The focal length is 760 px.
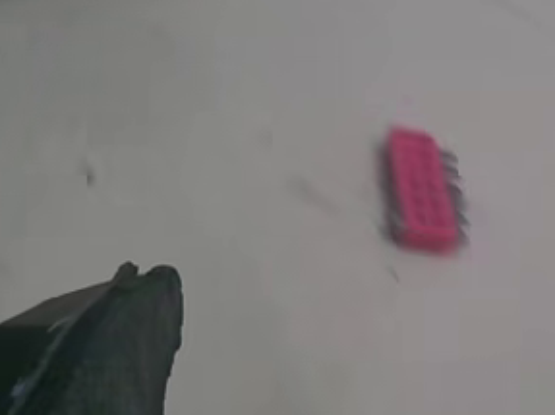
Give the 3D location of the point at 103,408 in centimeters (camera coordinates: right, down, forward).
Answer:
(-1.6, 1.9, 7.6)

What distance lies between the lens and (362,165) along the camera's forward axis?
0.234m

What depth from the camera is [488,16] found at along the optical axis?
1.101 ft

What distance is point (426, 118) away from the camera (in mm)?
259

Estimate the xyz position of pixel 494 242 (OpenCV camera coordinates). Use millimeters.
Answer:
(65, 10, 222)

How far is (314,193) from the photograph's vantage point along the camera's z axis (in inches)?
8.64

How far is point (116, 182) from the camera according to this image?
20.5 centimetres

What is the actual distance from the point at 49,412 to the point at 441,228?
0.528 feet

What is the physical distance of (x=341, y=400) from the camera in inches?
6.73

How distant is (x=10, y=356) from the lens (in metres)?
0.072

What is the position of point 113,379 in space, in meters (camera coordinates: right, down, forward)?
(-0.016, 0.017, 0.079)

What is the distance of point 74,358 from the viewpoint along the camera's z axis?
0.072 m

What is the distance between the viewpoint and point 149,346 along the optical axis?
9.2 centimetres
